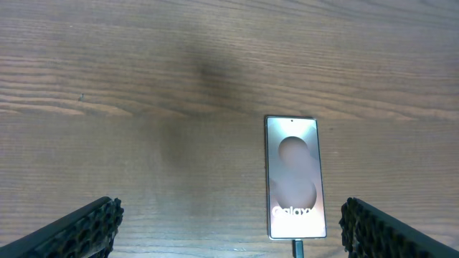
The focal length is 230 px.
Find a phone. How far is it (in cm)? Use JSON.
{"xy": [294, 171], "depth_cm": 31.8}
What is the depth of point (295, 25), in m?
0.40
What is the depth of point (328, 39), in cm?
40.1
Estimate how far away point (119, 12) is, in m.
0.35
